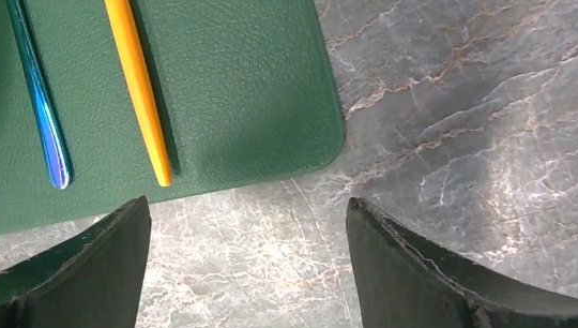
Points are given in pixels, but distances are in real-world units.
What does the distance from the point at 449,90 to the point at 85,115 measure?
0.135 m

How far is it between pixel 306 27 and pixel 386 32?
25mm

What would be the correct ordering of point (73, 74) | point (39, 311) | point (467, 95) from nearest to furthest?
point (39, 311) → point (467, 95) → point (73, 74)

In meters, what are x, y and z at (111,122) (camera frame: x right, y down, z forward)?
(-0.070, -0.016, 0.177)

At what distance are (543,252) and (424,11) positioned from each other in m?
0.084

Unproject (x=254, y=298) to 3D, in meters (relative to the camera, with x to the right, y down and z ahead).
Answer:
(-0.014, 0.053, 0.184)

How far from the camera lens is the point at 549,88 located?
0.137 meters

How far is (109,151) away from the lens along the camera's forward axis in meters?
0.181

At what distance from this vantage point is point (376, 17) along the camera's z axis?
0.143 m

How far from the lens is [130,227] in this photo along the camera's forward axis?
0.394 ft

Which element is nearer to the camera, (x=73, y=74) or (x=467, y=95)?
(x=467, y=95)

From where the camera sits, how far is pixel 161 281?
0.639ft

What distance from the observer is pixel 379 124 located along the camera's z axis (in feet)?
0.499

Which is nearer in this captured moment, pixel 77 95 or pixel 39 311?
pixel 39 311

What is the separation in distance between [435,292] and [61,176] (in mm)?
162

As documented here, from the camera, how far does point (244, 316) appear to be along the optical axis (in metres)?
0.188

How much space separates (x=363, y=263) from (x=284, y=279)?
5.6 cm

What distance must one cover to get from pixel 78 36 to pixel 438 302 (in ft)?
0.511

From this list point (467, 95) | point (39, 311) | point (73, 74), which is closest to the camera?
point (39, 311)

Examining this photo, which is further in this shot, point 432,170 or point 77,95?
point 77,95

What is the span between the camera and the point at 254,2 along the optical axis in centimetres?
14.9

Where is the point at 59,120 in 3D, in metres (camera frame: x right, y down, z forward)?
(-0.094, -0.018, 0.183)

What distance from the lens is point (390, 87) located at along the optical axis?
0.485 ft
